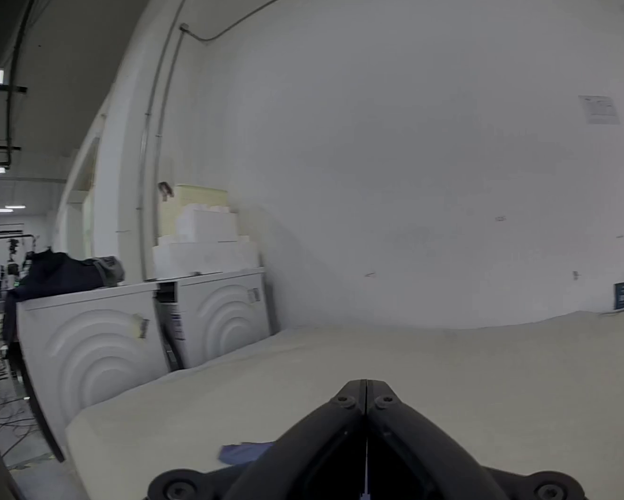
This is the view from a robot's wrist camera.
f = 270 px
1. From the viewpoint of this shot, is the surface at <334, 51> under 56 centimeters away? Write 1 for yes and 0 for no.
0
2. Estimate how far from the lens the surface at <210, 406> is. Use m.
0.601 meters
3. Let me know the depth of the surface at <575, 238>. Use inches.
29.9 inches
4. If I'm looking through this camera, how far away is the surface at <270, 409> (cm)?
57.4 centimeters
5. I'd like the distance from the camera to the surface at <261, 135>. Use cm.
165.4 centimeters
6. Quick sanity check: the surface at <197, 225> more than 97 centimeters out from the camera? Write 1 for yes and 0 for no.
1
